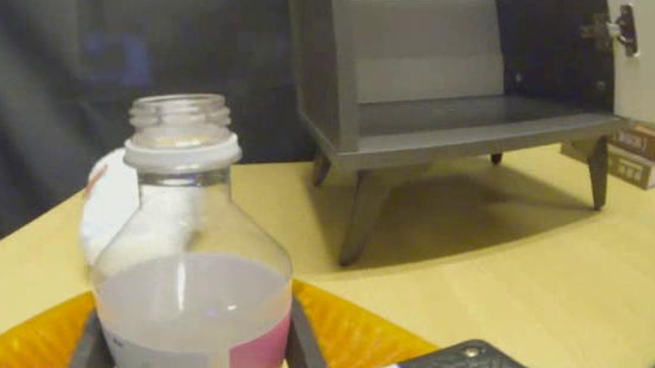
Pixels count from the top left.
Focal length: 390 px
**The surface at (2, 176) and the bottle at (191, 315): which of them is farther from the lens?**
The surface at (2, 176)

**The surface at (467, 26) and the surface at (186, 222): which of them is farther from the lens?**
The surface at (467, 26)

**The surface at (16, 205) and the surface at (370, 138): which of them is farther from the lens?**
The surface at (16, 205)

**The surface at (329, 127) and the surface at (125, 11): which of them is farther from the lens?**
The surface at (125, 11)

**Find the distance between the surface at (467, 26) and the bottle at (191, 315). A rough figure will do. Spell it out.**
Twenty-four inches

